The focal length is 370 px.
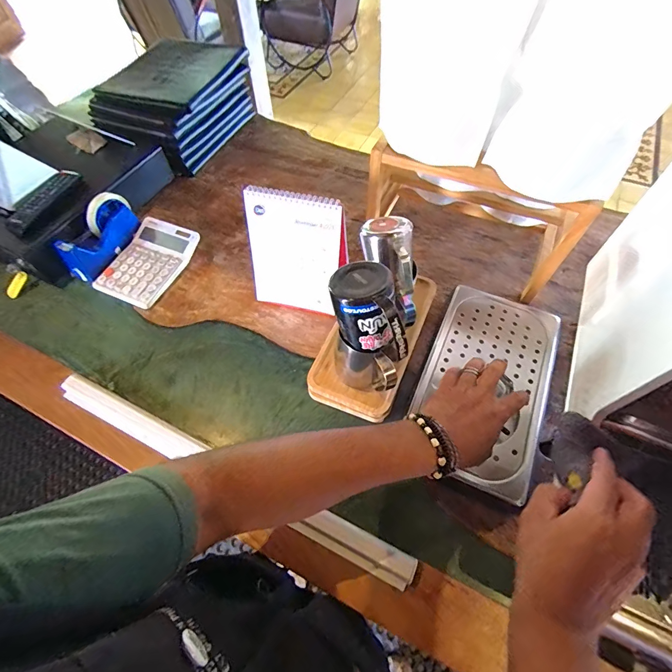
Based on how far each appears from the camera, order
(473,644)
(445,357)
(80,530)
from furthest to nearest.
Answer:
(445,357), (473,644), (80,530)

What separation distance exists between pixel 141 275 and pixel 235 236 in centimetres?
20.0

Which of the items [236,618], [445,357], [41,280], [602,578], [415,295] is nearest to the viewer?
[602,578]

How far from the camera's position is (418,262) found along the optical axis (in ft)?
2.39

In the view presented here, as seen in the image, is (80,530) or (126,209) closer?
(80,530)

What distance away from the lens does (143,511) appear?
27.1 centimetres

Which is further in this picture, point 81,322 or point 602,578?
point 81,322

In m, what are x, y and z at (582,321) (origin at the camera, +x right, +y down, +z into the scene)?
(0.373, -0.022, 0.555)

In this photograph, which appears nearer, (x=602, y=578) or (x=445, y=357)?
(x=602, y=578)

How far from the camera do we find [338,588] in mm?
461

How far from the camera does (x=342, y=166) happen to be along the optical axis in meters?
0.89

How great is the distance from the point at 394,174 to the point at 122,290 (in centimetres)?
55.4

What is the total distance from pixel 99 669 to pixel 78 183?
79.5 cm

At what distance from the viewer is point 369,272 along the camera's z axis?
0.44 meters

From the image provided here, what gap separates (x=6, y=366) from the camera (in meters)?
0.65

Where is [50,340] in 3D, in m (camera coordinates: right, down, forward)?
(-0.504, 0.009, 0.650)

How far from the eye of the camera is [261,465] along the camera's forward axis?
33.3cm

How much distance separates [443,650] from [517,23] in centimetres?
72.4

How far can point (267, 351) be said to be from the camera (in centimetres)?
64.8

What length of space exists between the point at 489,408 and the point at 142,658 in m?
0.36

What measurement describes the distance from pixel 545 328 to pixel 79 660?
0.65 metres

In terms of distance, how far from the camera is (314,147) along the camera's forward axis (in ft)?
3.08

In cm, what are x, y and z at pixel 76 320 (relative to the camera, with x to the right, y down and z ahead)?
(-47.6, -2.9, 67.3)
